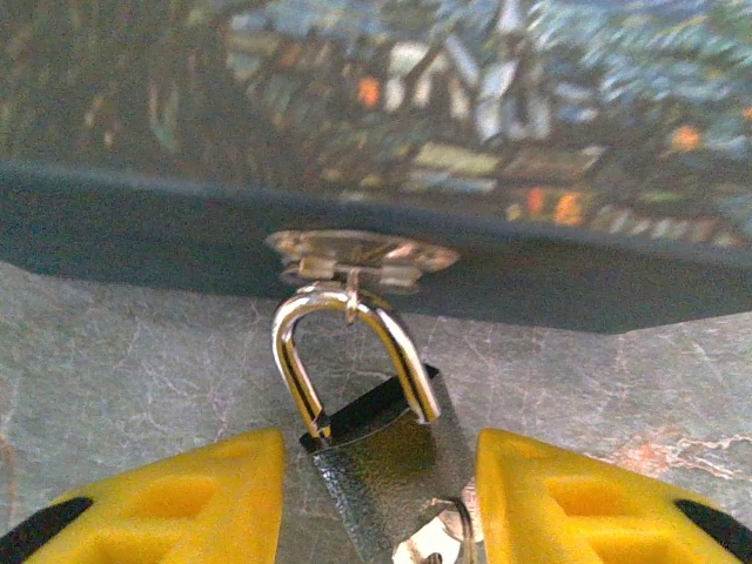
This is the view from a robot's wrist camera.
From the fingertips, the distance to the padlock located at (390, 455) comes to 0.8 cm.
